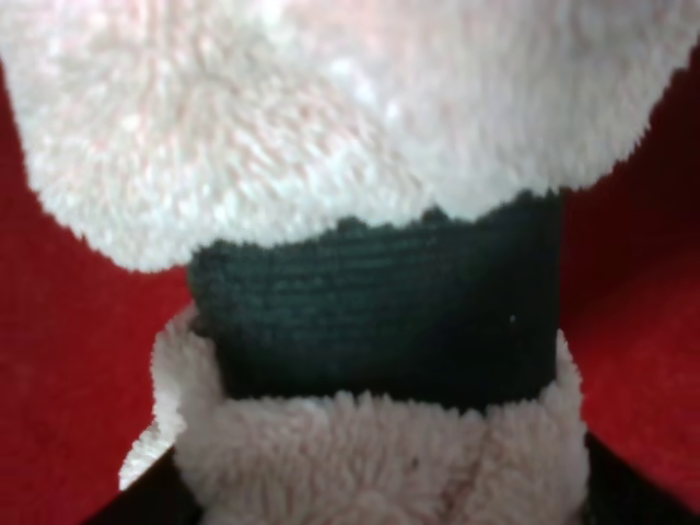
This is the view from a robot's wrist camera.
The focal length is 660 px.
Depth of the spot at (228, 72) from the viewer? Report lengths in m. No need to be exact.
Roughly 0.07 metres from the viewpoint.
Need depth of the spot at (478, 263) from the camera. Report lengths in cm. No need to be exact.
7 centimetres.
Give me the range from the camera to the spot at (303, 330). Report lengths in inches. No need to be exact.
It's roughly 3 inches from the lens.
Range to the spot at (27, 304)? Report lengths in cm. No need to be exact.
Depth: 21 centimetres.
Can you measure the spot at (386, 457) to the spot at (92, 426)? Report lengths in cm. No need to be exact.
18 centimetres or so.
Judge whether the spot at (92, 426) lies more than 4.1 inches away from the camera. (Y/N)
Y.
